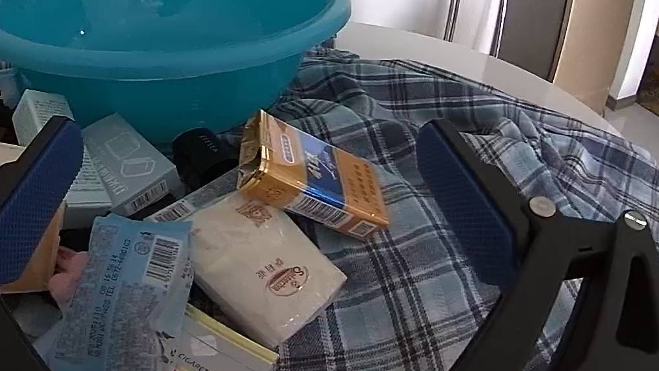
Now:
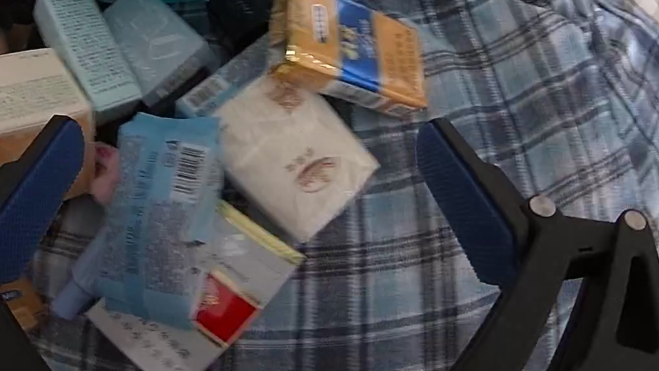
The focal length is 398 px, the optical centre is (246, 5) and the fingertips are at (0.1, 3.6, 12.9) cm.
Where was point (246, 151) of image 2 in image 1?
[217, 256]
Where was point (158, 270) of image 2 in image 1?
[123, 353]
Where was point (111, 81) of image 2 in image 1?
[84, 185]
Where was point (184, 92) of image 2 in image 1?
[151, 212]
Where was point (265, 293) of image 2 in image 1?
out of view
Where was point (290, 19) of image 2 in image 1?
[261, 141]
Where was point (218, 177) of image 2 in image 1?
[190, 273]
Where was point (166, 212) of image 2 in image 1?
[138, 294]
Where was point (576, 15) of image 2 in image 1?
[525, 137]
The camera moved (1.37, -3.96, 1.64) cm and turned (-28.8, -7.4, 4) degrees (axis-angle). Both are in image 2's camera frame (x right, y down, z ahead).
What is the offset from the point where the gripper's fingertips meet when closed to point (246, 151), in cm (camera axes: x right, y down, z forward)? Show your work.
Same point in image 1: (217, 256)
Lens distortion: too large to triangulate
Depth by eye ≈ 16.8 cm
Right of the camera ≈ 0.0 cm
Down from the camera ≈ 6.5 cm
From the fingertips = (right, down, depth) − fingertips = (0.0, 6.5, 16.8) − (0.1, 3.6, 12.9) = (-0.1, 2.9, 3.9) cm
Between the fingers? no
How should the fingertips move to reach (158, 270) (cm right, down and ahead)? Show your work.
Same point in image 1: (123, 353)
Lens distortion: too large to triangulate
Depth by eye ≈ 12.3 cm
Right of the camera ≈ -3.3 cm
Down from the camera ≈ 10.0 cm
From the fingertips = (right, down, depth) − fingertips = (-3.3, 10.0, 12.3) − (0.1, 3.6, 12.9) = (-3.4, 6.4, -0.6) cm
Between the fingers? no
